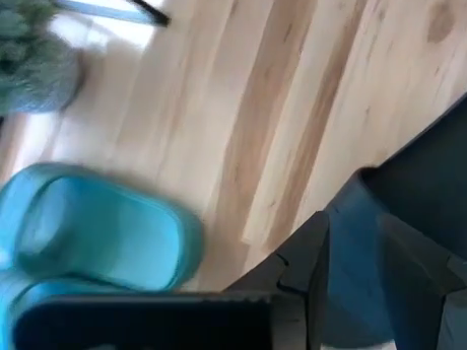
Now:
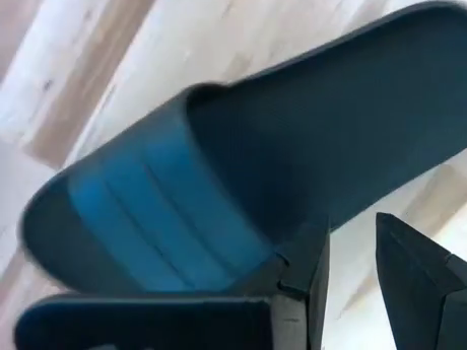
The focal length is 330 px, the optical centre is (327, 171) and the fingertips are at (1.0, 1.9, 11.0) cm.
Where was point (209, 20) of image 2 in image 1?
[356, 132]
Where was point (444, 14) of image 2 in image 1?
out of view
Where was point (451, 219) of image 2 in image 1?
out of view
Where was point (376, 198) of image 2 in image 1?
out of view
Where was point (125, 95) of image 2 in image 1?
[315, 194]
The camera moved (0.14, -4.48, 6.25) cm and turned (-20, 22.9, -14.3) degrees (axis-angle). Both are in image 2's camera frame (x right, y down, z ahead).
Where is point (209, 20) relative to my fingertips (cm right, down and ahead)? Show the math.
In image 1: (356, 132)
Lens distortion: small
With the camera's turn undone = (356, 132) rotated by (20, -22.9, 14.3) degrees = (243, -8)
Disparity in x = 243 - 209 = 34 px
Pixels from centre = 243 - 327 = -84 px
Depth = (focal length * move right - pixels from centre * move ahead) / disparity = (330 * 0.14 - (-84) * 6.25) / 34 = (46.2 - (-525)) / 34 = 571.2 / 34 = 16.8 cm
Right of the camera = (x - centre x) * depth / focal length = (209 - 327) * 16.8 / 330 = -6.0 cm
Down from the camera = (y - centre y) * depth / focal length = (20 - 171) * 16.8 / 330 = -7.7 cm
From the fingertips = (right, down, depth) - fingertips = (-6.0, -7.7, 16.8) - (1.0, 1.9, 11.0) = (-7.0, -9.6, 5.8) cm
Is that point where the fingertips would close? no
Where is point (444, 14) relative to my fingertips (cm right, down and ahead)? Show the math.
In image 1: out of view, so can't triangulate
Estimated depth ~ 17.5 cm
Right of the camera = (x - centre x) * depth / focal length = (444 - 327) * 17.5 / 330 = 6.2 cm
Down from the camera = (y - centre y) * depth / focal length = (14 - 171) * 17.5 / 330 = -8.3 cm
From the fingertips = (right, down, depth) - fingertips = (6.2, -8.3, 17.5) - (1.0, 1.9, 11.0) = (5.2, -10.2, 6.5) cm
Is that point where the fingertips would close? no
